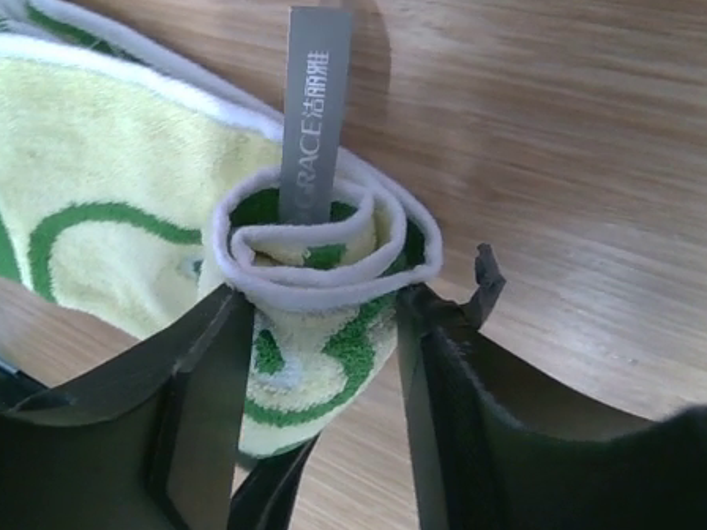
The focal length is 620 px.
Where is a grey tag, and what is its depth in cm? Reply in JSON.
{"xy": [321, 29], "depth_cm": 11.7}
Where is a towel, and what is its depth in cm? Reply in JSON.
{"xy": [100, 167], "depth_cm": 18.1}
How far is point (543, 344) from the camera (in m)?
0.15
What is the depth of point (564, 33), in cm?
10.4
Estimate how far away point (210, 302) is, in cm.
12.1
